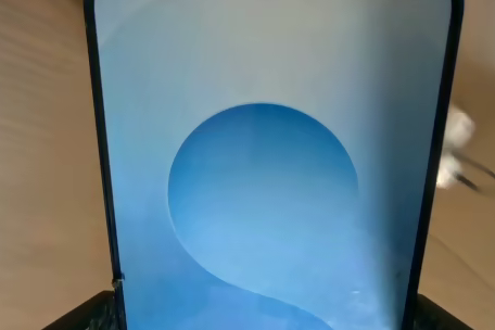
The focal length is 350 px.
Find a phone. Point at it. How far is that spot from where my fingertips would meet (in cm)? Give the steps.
Where the fingertips would meet: at (261, 311), depth: about 9.5 cm
Phone: at (274, 90), depth: about 7.4 cm
Forward = object depth - fingertip depth = 7.4 - 9.5 = -2.1 cm
Right of the fingertips: about 0.3 cm
Down from the fingertips: about -5.4 cm
Total distance = sqrt(forward^2 + right^2 + down^2) = sqrt((-2.1)^2 + 0.3^2 + (-5.4)^2) = 5.8 cm
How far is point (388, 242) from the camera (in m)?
0.082
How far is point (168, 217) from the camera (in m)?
0.084
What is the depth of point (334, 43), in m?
0.071
